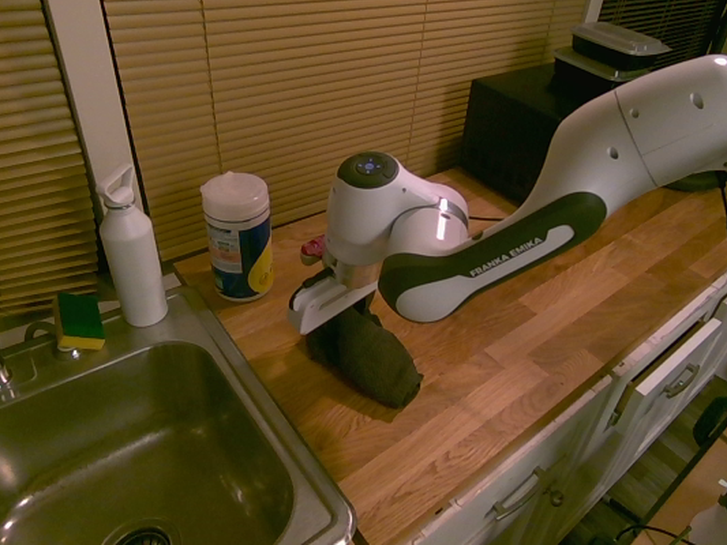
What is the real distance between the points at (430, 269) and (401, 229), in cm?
8.0
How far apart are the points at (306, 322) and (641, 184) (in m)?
0.444
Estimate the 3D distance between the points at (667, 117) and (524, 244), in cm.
17.4
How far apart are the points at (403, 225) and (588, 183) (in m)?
0.216
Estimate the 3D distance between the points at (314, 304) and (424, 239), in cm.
19.4
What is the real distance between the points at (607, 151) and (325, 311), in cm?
42.1
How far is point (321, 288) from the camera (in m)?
0.720
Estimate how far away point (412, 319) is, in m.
0.617
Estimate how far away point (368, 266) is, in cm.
69.9
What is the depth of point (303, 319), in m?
0.723
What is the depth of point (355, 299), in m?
0.792
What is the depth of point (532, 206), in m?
0.544
